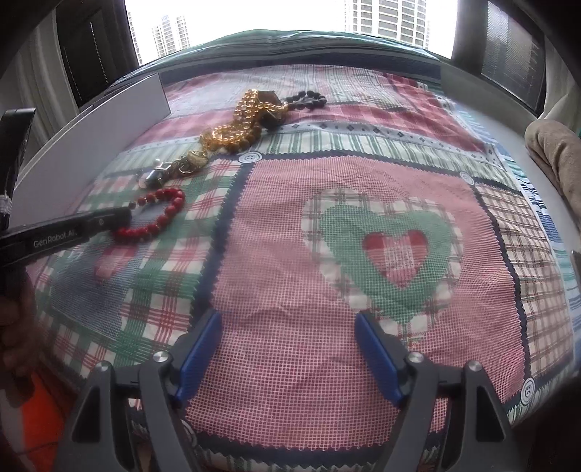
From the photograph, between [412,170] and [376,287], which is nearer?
[376,287]

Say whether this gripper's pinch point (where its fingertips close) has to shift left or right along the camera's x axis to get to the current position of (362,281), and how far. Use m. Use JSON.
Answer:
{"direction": "right", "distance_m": 0.044}

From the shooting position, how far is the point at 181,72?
1.566 feet

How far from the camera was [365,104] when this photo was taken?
281 mm

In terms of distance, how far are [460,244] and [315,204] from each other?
12.0 centimetres

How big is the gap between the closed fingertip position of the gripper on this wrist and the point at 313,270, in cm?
2.9

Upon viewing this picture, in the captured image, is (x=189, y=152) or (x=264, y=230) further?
(x=189, y=152)

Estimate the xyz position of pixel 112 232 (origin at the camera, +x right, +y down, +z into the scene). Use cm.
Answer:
(-15.4, -1.6, 15.3)

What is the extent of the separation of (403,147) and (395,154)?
2.6 centimetres

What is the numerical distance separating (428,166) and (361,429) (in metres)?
0.243

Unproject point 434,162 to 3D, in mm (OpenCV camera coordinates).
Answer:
(168, -99, 197)

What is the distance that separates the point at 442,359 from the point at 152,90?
519 mm

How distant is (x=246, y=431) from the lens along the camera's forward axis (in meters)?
0.082

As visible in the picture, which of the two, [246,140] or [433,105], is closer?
[246,140]

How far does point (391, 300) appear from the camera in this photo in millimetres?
117

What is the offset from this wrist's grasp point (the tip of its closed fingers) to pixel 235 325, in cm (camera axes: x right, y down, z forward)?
(-2.9, 0.5, -1.3)

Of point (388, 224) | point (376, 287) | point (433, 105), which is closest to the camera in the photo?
point (376, 287)

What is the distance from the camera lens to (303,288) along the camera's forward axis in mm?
127

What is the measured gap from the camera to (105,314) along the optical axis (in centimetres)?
12.1

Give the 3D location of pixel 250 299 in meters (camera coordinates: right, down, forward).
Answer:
(-0.020, 0.028, 0.125)

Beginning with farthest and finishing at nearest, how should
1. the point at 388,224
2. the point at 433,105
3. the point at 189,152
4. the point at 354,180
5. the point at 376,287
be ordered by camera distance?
the point at 433,105 → the point at 189,152 → the point at 354,180 → the point at 388,224 → the point at 376,287

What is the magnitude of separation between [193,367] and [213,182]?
0.523 ft

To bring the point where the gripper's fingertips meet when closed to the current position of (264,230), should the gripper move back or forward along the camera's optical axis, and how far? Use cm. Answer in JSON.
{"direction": "forward", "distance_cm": 2.2}

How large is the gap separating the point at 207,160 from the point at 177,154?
0.059 m

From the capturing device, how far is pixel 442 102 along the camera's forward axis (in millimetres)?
322

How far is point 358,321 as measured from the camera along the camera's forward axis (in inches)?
4.13

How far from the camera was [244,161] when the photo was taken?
0.204m
